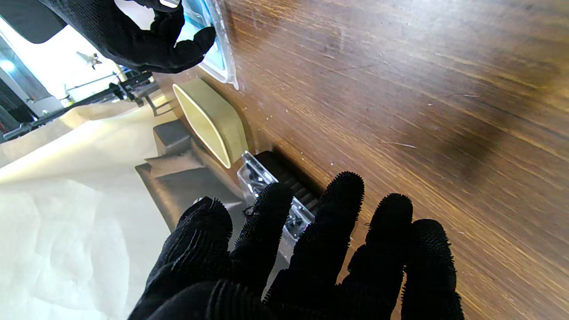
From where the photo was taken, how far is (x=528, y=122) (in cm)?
9.5

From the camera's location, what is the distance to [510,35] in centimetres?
8.6

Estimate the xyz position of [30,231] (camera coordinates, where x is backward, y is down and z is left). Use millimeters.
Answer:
(-649, 167, 674)

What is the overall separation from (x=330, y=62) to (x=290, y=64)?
0.046 m

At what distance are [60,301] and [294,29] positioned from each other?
2.389ft

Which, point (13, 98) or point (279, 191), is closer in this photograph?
point (279, 191)

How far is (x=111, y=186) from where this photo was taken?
736 mm

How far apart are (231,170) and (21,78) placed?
414.5 centimetres

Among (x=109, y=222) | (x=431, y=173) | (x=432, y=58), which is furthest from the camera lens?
(x=109, y=222)

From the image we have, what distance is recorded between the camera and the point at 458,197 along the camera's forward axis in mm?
139

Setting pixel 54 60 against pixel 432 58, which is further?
pixel 54 60

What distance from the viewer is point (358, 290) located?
0.092 meters

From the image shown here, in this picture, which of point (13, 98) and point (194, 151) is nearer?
point (194, 151)

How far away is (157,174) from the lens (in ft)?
2.469

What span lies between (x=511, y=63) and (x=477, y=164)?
0.050 m

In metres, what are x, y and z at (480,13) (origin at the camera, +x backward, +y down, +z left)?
(-0.089, -0.058, -0.075)

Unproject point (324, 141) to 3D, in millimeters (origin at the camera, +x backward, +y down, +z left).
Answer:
(-220, -26, -42)

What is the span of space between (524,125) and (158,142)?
0.926 m

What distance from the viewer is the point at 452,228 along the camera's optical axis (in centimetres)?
15.5

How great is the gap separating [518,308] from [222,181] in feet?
2.120

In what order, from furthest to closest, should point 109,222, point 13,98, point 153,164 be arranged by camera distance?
point 13,98 > point 153,164 > point 109,222

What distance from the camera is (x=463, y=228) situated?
14.8 cm

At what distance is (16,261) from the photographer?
1.950ft
